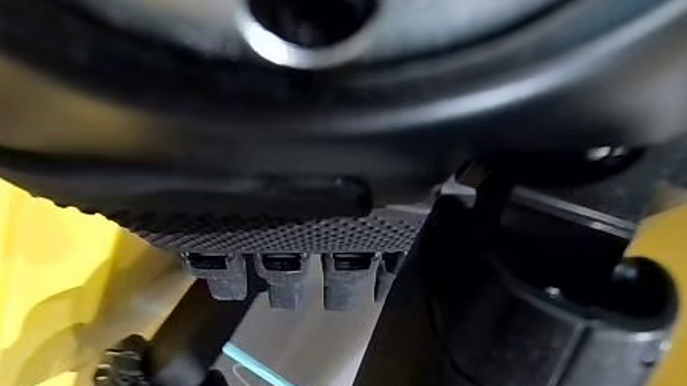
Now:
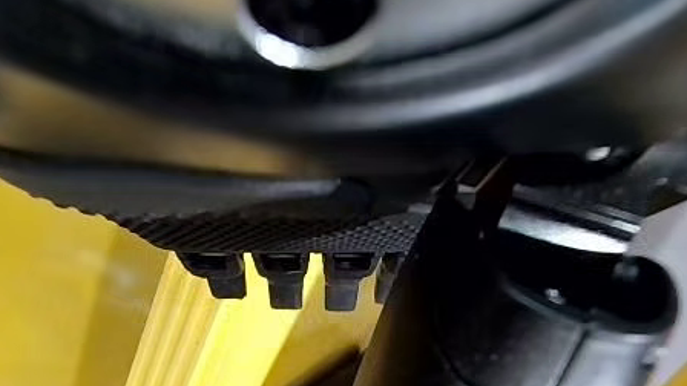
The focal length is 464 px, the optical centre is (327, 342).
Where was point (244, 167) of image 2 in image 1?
on the gripper
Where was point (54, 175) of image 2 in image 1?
on the gripper
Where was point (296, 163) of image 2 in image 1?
on the gripper
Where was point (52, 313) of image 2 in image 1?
out of view
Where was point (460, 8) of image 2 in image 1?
on the gripper
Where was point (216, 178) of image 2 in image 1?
on the gripper
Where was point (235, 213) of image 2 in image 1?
on the gripper
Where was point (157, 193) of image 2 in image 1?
on the gripper
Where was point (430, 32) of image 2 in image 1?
on the gripper
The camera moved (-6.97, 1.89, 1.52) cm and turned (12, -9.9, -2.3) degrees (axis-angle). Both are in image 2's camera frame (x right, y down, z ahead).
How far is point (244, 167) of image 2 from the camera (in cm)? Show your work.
Match in image 1: it moves with the camera, so can't triangulate
Depth by eye ≈ 6.2 cm
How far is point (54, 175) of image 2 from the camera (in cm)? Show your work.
Match in image 1: it moves with the camera, so can't triangulate
Depth by eye ≈ 6.8 cm
